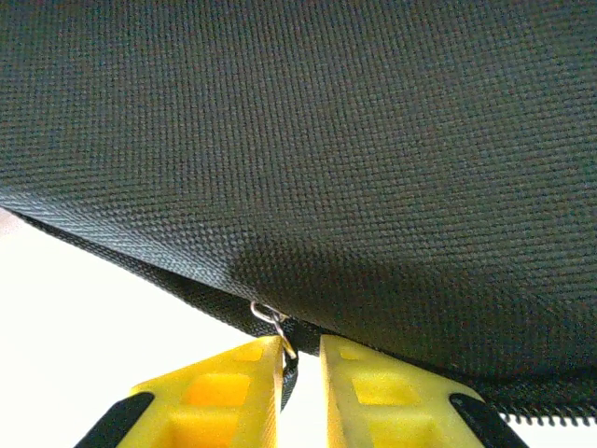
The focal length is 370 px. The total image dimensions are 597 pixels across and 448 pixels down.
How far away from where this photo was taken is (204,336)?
178mm

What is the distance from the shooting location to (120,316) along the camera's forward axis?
18.1cm

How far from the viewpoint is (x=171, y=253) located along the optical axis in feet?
0.260

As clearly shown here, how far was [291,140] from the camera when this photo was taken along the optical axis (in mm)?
80

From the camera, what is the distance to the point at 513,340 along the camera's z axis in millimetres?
71

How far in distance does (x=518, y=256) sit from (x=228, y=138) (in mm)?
63

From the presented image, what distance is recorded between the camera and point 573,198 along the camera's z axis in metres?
0.068

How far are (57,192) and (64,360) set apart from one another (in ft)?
0.481

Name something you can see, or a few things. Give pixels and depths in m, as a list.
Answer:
- backpack (326, 140): 0.079 m

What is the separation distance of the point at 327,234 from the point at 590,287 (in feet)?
0.156

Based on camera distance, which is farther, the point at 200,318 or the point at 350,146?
the point at 200,318

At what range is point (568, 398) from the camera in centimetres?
7.3

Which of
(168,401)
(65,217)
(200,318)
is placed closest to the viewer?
(168,401)

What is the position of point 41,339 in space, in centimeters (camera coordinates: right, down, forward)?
(-13.1, 6.0, 18.7)

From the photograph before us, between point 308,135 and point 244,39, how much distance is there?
0.031m

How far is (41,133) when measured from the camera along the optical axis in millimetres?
85

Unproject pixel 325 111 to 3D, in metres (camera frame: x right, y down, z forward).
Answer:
(0.007, -0.025, 0.081)

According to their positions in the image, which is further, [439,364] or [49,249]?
[49,249]
